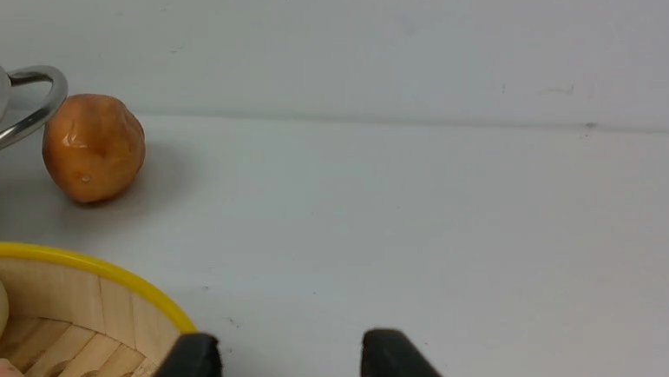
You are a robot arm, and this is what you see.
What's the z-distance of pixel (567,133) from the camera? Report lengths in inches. Around 22.6 inches.
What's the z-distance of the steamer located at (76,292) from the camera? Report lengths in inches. Around 13.0 inches.
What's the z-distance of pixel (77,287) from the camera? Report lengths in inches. Around 12.9 inches.
